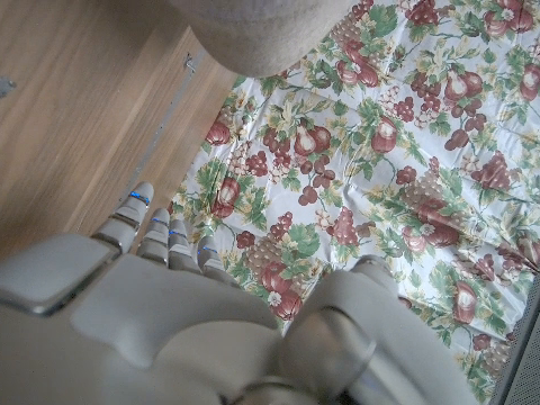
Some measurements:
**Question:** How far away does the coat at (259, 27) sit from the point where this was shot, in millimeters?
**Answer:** 139

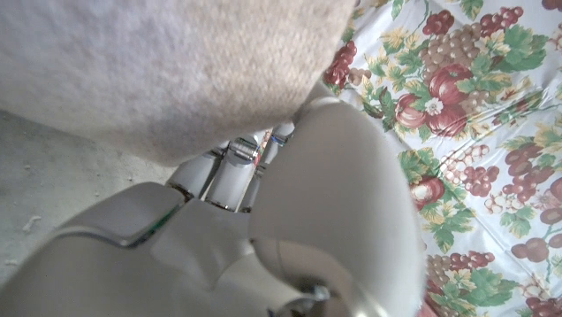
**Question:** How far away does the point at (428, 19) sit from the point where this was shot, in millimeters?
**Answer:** 402

